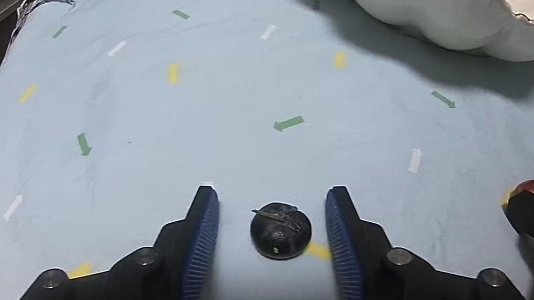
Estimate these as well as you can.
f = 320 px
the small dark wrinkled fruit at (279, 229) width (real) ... 0.9 in
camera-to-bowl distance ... 9.0 in
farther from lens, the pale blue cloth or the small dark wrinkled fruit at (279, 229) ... The pale blue cloth
